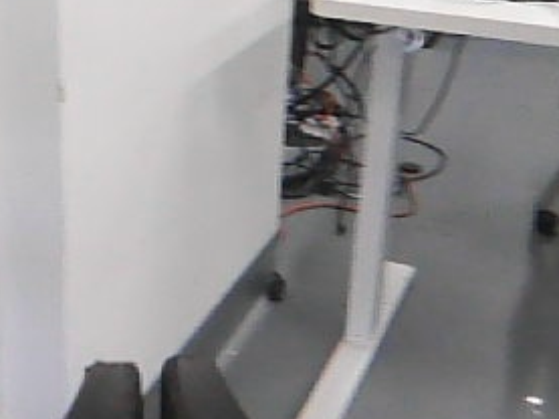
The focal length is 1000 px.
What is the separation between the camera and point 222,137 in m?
1.691

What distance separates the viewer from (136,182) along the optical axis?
1.368 metres

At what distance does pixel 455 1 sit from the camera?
1435 millimetres

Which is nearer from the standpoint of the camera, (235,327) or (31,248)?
(31,248)

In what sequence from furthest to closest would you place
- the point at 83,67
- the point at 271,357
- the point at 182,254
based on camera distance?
1. the point at 271,357
2. the point at 182,254
3. the point at 83,67

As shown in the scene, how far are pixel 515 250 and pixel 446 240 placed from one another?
0.499 ft

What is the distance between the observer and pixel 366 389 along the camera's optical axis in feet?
5.968

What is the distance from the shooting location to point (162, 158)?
144.8 cm

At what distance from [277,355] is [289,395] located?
12.9cm

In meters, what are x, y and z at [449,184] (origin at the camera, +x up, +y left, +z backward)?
(0.068, -0.448, -2.756)

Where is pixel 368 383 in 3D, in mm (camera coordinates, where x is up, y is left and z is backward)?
(-315, -156, -1840)

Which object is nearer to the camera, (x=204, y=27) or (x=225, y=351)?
(x=204, y=27)

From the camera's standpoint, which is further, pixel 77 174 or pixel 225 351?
pixel 225 351

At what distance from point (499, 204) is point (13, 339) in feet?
5.405

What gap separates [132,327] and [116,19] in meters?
0.471

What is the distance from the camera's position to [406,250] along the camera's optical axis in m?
2.373

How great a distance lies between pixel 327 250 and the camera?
233.5cm

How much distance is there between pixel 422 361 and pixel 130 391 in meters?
1.864

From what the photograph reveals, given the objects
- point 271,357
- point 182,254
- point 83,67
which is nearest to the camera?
point 83,67

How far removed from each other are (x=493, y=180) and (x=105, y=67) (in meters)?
1.764

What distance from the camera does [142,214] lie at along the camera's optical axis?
1.412 m

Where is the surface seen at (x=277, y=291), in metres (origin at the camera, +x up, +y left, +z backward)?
(-0.171, 0.006, -2.088)

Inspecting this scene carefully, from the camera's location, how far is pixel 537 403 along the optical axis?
6.030ft
